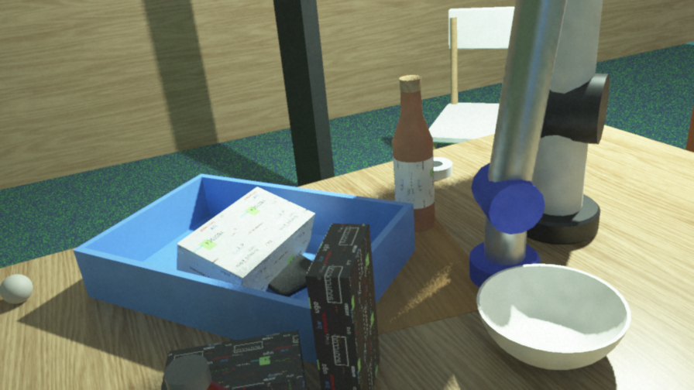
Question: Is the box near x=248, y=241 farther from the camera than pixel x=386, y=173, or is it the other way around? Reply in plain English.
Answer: Pixel x=386, y=173, by depth.

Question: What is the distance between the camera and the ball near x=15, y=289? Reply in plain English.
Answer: Depth: 77.3 cm.

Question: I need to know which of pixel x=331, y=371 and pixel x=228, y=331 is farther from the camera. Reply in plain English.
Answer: pixel x=228, y=331

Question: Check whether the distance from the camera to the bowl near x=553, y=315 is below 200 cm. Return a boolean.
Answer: True

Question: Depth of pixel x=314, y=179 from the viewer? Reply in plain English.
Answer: Somewhere near 259.3 cm.

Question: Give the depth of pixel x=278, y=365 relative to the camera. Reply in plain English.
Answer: I'd say 52.9 cm.

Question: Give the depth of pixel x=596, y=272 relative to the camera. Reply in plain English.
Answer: It's 74.2 cm away.

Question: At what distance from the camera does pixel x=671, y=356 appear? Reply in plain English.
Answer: Approximately 59.7 cm.

